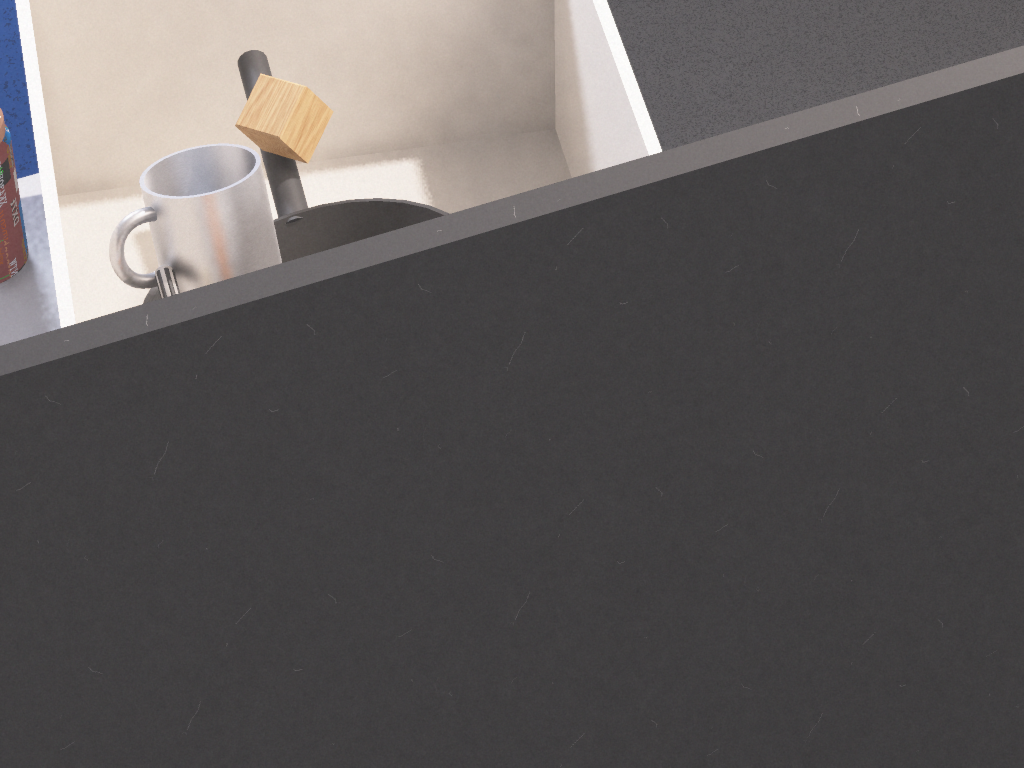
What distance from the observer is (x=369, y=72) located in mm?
2383

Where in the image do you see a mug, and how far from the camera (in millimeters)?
(202, 217), 2075 millimeters

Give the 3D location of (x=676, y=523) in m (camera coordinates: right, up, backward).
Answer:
(0.090, -0.077, -1.758)

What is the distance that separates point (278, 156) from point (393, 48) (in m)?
0.189

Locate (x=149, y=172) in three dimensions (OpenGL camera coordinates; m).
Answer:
(-0.240, 0.140, -2.117)

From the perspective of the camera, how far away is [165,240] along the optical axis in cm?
209.5

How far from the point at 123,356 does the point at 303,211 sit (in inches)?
26.87

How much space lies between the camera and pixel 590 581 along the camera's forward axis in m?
1.759

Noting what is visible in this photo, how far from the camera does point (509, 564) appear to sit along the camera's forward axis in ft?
5.649

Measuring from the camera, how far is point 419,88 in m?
2.402

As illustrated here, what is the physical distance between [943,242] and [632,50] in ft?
7.047

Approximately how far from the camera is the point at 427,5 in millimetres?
2352

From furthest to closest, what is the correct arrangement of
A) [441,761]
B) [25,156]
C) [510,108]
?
[25,156] > [510,108] > [441,761]

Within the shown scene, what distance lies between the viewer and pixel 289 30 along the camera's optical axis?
7.686 feet

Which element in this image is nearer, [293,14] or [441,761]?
[441,761]

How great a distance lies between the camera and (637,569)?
176.9 cm

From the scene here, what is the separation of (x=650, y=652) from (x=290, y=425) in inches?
12.91
